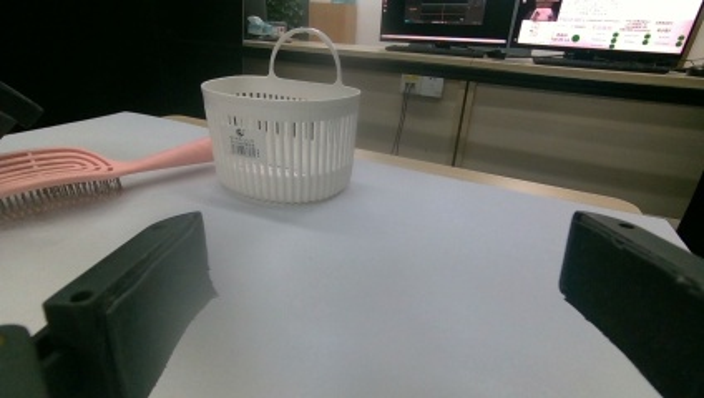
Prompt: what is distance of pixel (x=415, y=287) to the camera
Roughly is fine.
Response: approx. 25 centimeters

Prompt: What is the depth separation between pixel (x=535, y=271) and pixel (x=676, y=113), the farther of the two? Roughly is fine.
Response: approx. 91 centimeters

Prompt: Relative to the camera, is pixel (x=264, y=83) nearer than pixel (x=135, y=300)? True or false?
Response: false

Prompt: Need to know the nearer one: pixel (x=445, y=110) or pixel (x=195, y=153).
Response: pixel (x=195, y=153)

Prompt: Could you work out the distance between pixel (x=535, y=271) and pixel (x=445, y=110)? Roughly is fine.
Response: approx. 128 centimeters

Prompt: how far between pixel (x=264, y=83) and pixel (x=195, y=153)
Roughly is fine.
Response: approx. 11 centimeters

